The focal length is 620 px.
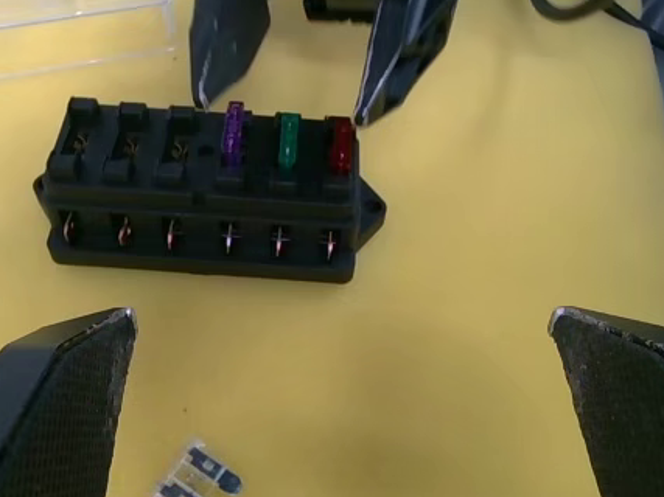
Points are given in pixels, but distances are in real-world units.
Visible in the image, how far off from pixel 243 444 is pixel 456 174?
0.121m

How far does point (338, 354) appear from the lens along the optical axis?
0.178 meters

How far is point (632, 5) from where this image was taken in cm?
29.1

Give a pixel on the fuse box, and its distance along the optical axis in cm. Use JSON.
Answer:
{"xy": [209, 198], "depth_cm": 17.6}

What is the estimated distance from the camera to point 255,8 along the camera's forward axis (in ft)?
0.679

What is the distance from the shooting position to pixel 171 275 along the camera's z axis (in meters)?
0.191

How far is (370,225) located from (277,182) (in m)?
0.038

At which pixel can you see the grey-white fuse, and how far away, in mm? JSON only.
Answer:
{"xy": [199, 482], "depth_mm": 152}

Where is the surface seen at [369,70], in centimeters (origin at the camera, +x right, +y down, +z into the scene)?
(1.0, -4.8, 16.9)

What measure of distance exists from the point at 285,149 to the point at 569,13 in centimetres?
17.0

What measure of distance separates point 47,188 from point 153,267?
3.9 centimetres

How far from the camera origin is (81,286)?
18.6cm

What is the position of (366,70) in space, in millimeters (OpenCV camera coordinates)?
(9, -49, 170)

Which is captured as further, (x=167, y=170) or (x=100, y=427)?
(x=167, y=170)

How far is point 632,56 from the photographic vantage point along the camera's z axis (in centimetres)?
27.0

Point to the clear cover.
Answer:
(45,19)

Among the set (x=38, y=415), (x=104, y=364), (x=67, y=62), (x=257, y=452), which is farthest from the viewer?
(x=67, y=62)

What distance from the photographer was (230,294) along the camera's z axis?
189 mm

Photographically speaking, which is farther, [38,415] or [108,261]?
[108,261]

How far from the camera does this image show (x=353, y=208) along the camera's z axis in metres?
0.176
